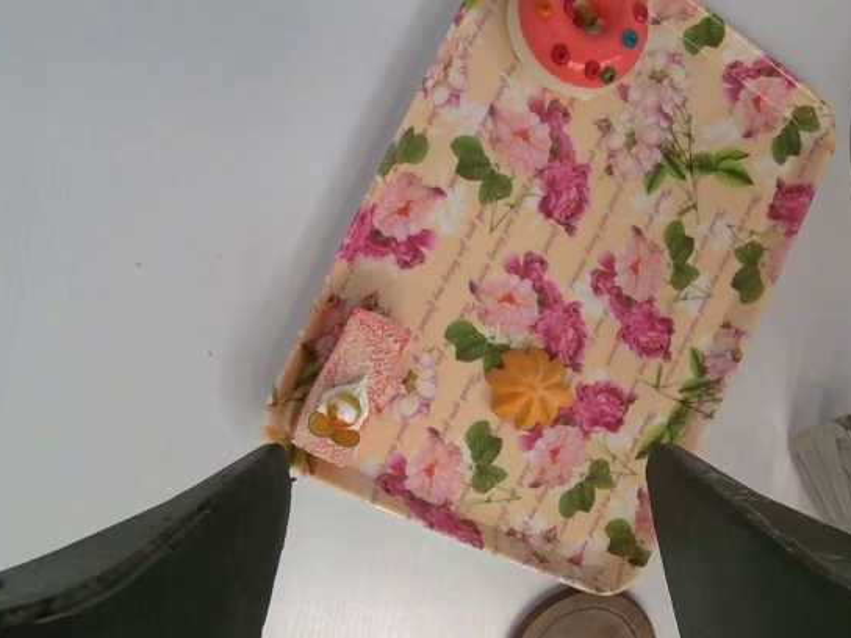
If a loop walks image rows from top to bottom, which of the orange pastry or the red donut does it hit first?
the red donut
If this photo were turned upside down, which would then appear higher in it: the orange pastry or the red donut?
the orange pastry
